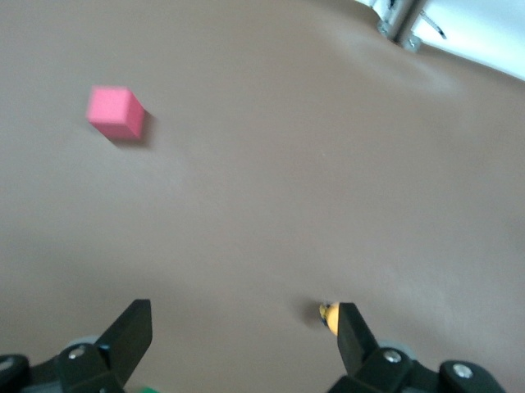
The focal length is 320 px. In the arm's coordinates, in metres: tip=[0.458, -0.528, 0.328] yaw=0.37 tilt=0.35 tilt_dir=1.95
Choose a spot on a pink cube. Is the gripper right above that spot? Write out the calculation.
Pink cube: at (116, 112)
Spot straight below the gripper: (260, 295)
Offset right in the image ≈ -0.221 m
Offset up in the image ≈ 0.278 m
Image right, in the arm's axes = (cos(yaw), sin(yaw)) = (cos(0.37), sin(0.37)) = (0.932, 0.362)
Image up, in the arm's axes = (-sin(yaw), cos(yaw)) = (-0.362, 0.932)
Move = offset right × image right + offset up × image up = -0.221 × (0.932, 0.362) + 0.278 × (-0.362, 0.932) = (-0.307, 0.179) m
Target = tip + move = (0.458, -0.528) + (-0.307, 0.179) = (0.151, -0.349) m
Distance to move = √((-0.307)² + 0.179²) = 0.355 m
Lined up (within 0.02 m)? 0.355 ≥ 0.02, so no
